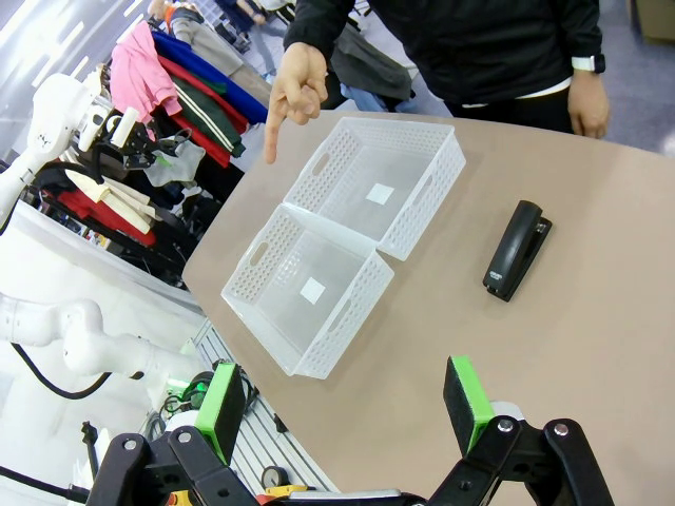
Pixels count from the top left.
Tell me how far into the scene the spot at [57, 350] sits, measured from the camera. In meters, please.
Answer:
about 1.51 m
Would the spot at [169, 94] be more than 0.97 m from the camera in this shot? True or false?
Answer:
true
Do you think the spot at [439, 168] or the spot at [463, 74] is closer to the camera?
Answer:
the spot at [439, 168]
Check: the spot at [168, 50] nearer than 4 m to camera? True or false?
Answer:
true
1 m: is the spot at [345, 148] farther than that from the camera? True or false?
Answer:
false
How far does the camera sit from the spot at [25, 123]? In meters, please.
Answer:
about 3.39 m
